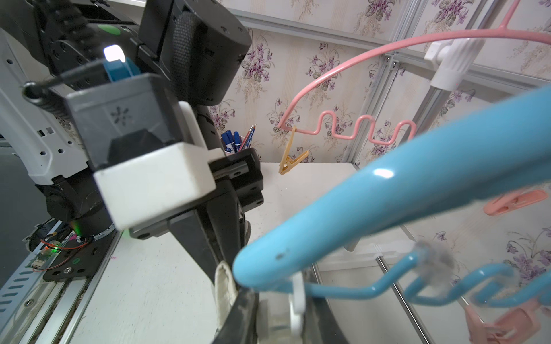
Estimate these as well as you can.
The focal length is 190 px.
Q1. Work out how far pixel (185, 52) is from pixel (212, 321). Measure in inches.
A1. 14.4

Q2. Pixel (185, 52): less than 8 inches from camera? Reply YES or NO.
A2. YES

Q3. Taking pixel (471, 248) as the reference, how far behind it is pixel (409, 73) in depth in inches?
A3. 5.7

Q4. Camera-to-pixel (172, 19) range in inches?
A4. 5.2

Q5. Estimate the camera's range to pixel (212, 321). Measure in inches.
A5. 12.6

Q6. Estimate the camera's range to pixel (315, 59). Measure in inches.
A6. 24.0

